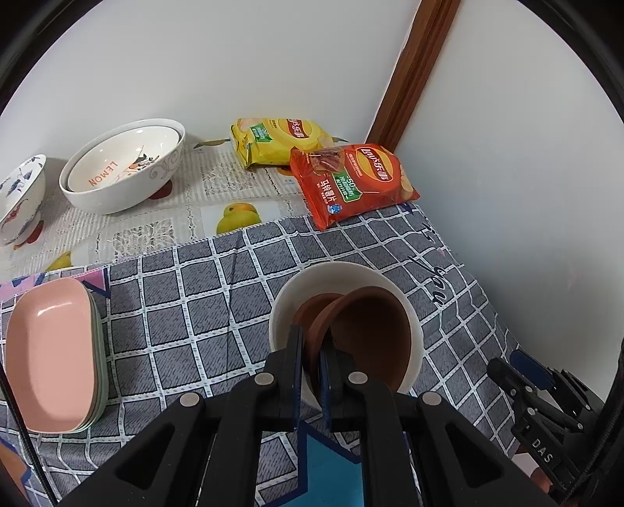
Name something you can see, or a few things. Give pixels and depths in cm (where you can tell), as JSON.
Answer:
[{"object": "brown bowl", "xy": [370, 335], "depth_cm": 12.9}, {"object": "white bowl", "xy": [413, 323]}, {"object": "blue-patterned bowl", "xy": [19, 202]}]

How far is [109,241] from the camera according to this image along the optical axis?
20.5 centimetres

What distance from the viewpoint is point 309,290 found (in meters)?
0.19

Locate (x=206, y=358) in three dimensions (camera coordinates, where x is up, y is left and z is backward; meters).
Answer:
(-0.074, 0.085, -0.181)

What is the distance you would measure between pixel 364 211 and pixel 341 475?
0.987 feet

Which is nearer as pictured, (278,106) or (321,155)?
(321,155)

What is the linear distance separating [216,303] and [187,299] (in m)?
0.03

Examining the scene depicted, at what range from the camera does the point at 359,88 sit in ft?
1.31

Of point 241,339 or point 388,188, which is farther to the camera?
point 388,188

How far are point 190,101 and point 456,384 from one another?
1.831 feet

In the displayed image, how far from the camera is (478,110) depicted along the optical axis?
0.29m

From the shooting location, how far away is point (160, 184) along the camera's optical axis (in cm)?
23.9

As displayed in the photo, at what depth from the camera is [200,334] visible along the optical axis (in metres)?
0.19

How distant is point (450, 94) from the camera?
32.3 cm

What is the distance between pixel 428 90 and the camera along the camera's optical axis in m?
0.36

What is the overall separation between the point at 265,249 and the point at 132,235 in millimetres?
160

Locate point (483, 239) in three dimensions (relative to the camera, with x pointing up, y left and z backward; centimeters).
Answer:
(6.4, -35.0, -38.1)
